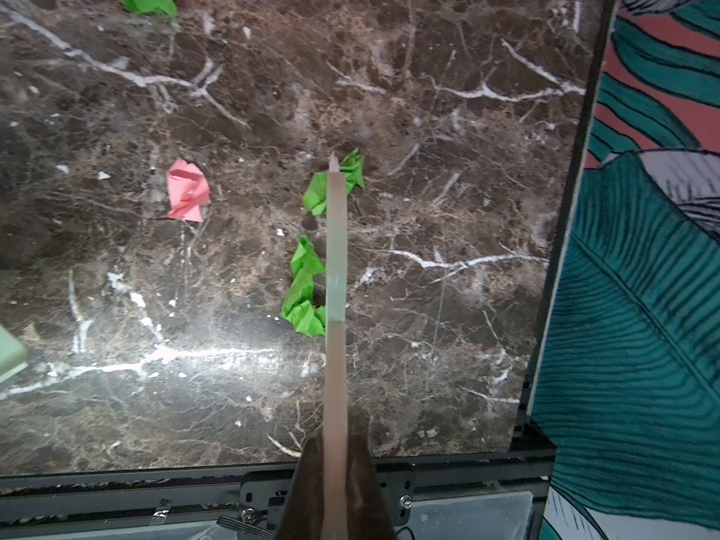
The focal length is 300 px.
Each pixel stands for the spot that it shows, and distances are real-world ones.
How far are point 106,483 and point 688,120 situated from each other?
26.38 inches

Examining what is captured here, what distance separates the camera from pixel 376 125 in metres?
0.30

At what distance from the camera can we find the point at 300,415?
31.3cm

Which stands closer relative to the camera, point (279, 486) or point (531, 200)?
point (279, 486)

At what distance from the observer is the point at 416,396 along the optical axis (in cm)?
35.3

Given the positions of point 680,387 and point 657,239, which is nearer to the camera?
point 680,387

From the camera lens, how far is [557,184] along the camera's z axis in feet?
1.21

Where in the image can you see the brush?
(336,261)

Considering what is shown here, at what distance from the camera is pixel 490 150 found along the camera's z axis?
1.112ft

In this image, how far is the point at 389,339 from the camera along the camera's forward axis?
333 millimetres

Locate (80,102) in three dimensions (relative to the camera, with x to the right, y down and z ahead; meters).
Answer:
(-0.221, -0.123, 0.222)

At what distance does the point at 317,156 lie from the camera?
28.5 centimetres

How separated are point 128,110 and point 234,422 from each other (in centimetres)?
28.0

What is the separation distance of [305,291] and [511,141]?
0.27 metres

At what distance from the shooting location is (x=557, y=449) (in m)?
0.43

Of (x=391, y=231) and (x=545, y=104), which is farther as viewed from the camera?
(x=545, y=104)

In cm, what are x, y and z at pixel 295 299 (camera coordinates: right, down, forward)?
(-6.2, 2.6, 28.0)

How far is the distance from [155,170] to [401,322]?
270 mm
